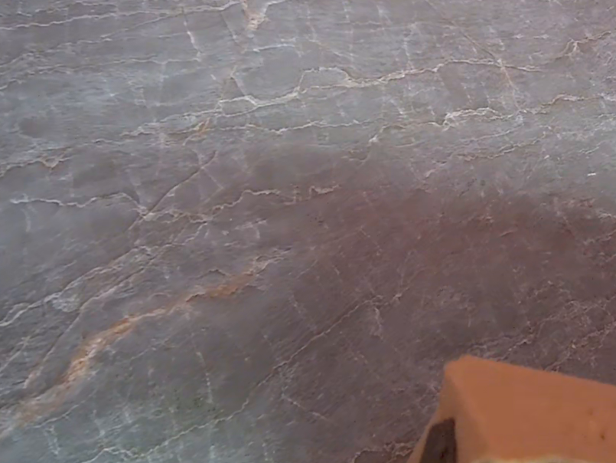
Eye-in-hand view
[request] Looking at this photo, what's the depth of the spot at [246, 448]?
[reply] Approximately 10.0 inches.
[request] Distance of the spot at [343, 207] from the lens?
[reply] Approximately 11.6 inches.
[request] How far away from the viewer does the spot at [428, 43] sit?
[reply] Approximately 13.4 inches.
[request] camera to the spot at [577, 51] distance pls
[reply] Approximately 13.4 inches.
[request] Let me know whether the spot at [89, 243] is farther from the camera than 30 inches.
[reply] No.
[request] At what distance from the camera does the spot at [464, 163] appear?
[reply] Approximately 12.0 inches.
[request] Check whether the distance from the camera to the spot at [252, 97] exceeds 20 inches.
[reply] No.
